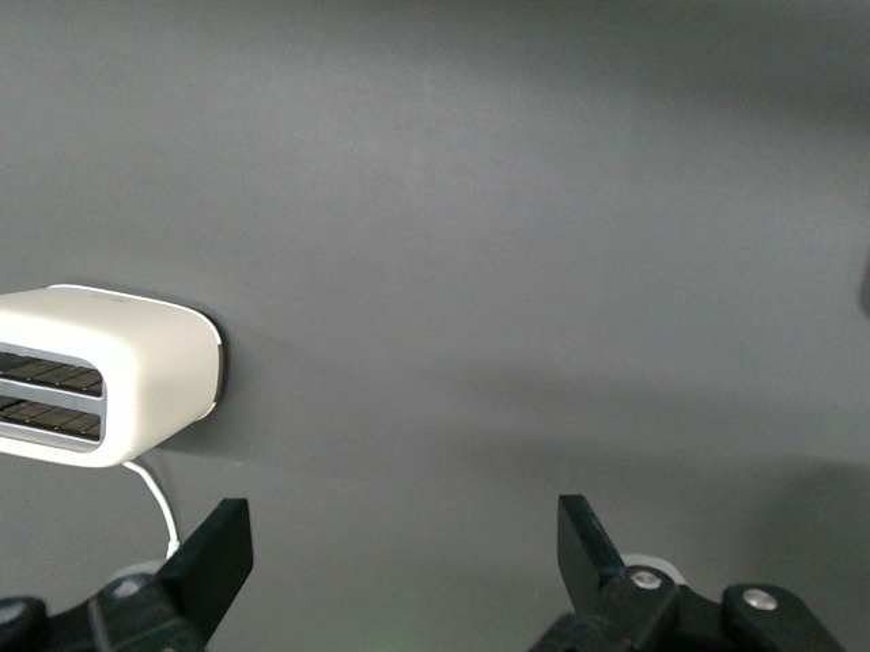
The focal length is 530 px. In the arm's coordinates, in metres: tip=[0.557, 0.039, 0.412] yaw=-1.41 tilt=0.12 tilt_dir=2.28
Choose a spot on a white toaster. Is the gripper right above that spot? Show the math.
White toaster: pixel (109, 374)
Spot straight below the gripper: (469, 330)
Offset right in the image ~ -0.298 m
Offset up in the image ~ -0.011 m
Image right, in the arm's axes = (cos(yaw), sin(yaw)) = (cos(-1.41), sin(-1.41)) = (0.160, -0.987)
Image up, in the arm's axes = (-sin(yaw), cos(yaw)) = (0.987, 0.160)
Move = offset right * image right + offset up * image up = -0.298 * (0.160, -0.987) + (-0.011) * (0.987, 0.160) = (-0.059, 0.292) m
Goal = tip + move = (0.557, 0.039) + (-0.059, 0.292) = (0.498, 0.331) m
Distance to move = sqrt((-0.059)**2 + 0.292**2) = 0.298 m
Lined up (within 0.02 m)? 0.298 >= 0.02, so no
